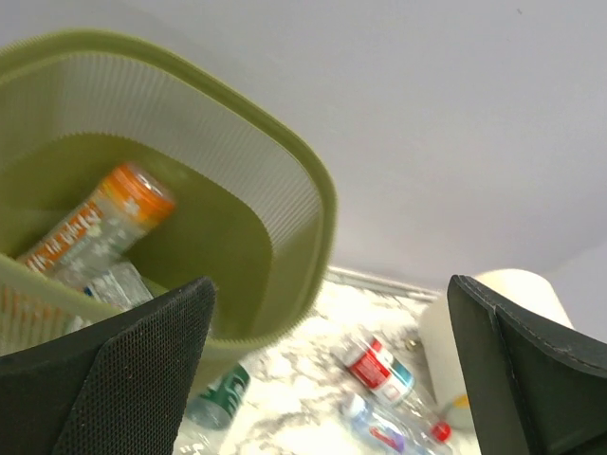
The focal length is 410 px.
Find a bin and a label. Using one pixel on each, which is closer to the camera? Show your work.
Bin: at (79, 101), depth ≈ 33.3 cm
Label: at (383, 374), depth ≈ 61.5 cm
Comparison: 33.3 < 61.5
Answer: bin
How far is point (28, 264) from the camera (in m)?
0.378
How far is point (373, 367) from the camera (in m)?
0.614
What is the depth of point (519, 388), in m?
0.090
